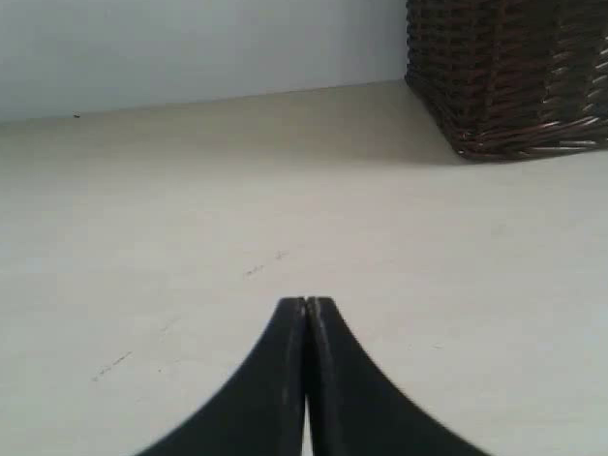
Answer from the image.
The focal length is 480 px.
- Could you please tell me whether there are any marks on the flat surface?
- Yes, there are a few dark marks on it.
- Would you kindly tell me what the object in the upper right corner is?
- It is a dark woven wicker basket.
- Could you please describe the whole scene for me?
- A pale, flat surface with a few dark scuff marks fills most of the view, with a plain light wall behind it. Part of a dark brown woven wicker basket is visible in the upper right corner. The dark gripper points in from the bottom of the picture.
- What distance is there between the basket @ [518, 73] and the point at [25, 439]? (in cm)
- 44.5cm
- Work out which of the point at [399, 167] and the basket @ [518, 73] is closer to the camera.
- the basket @ [518, 73]
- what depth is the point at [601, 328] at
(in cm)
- 30.8cm
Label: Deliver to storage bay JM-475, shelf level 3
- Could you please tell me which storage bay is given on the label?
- Storage bay JM-475
